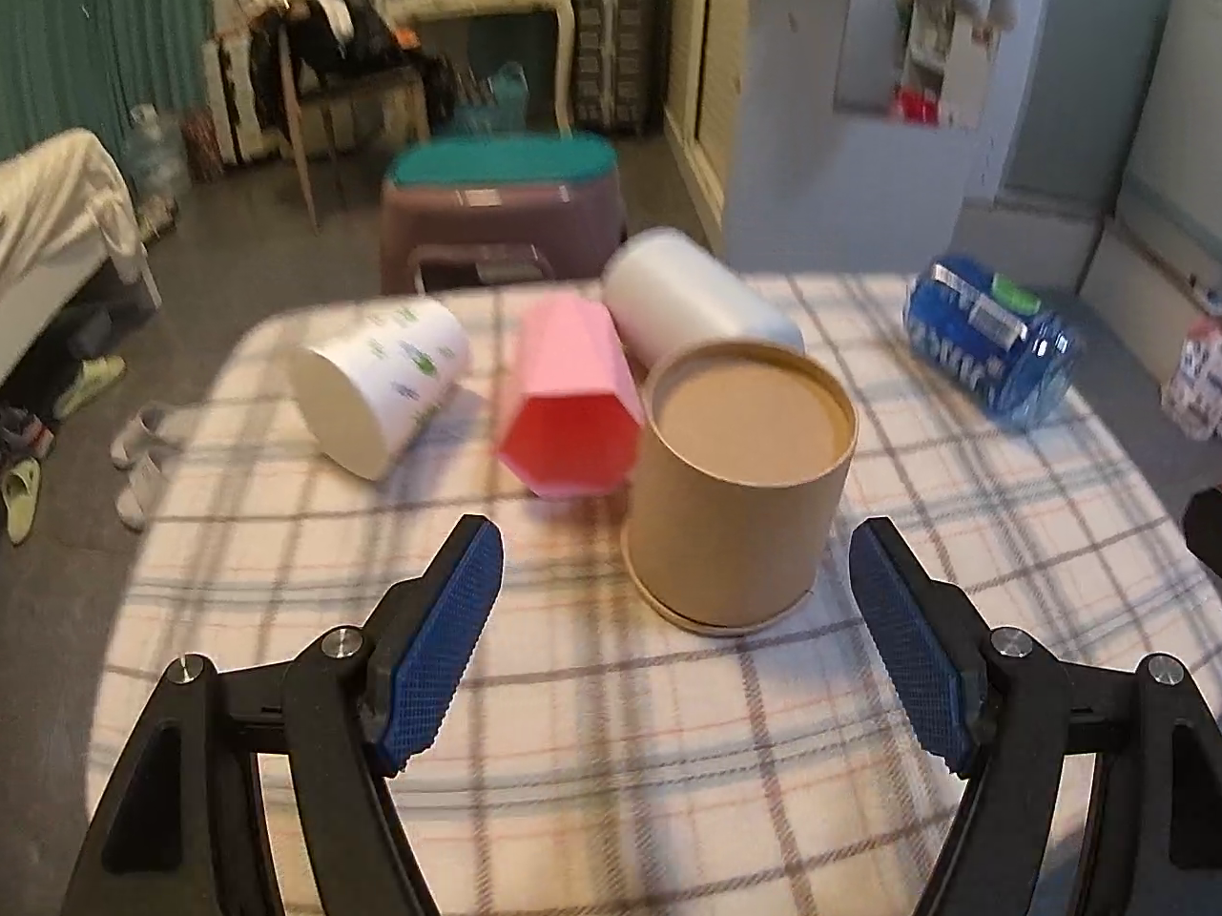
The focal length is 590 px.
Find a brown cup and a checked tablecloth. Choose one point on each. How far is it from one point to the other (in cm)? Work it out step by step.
Brown cup: at (740, 483), depth ≈ 16.8 cm
Checked tablecloth: at (600, 720), depth ≈ 18.5 cm
Gap in the image plane ≈ 10.4 cm
Depth gap = 18.5 - 16.8 = 1.7 cm
Total distance = sqrt(gap in the image plane^2 + depth gap^2) = sqrt(10.4^2 + 1.7^2) = 10.5 cm
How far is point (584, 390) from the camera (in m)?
0.235
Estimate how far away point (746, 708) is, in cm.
19.2
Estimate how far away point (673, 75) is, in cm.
208.4
